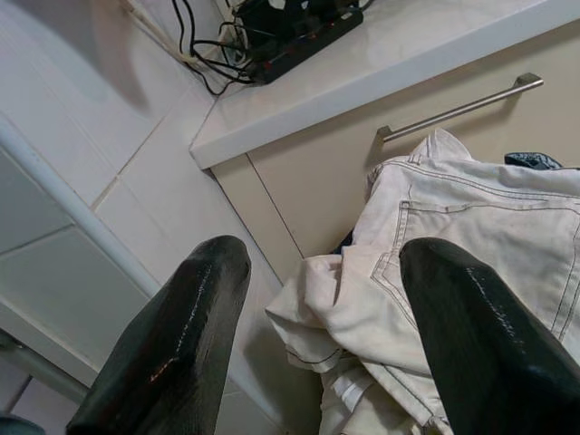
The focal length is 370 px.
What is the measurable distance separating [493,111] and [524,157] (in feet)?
0.280

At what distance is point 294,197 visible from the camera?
57.0cm

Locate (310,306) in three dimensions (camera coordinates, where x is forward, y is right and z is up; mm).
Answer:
(308, 15, -74)

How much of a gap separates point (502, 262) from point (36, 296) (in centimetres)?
41.2

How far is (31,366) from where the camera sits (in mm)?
381

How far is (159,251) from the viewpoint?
0.355 meters

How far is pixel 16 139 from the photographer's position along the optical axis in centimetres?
24.5

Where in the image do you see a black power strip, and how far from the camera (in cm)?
[291, 32], 65.9 cm

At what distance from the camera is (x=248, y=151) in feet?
1.705

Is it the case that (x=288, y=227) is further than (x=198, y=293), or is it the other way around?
(x=288, y=227)

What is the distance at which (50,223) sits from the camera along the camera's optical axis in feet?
0.923

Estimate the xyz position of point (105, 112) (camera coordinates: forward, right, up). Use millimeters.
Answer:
(345, -177, 100)

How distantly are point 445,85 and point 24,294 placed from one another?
20.02 inches

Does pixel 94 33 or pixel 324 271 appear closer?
pixel 324 271

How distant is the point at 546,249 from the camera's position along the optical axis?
0.280 meters

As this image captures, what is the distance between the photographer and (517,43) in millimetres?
410

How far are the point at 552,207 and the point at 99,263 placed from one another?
1.270 ft

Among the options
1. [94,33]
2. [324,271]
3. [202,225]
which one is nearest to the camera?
[324,271]
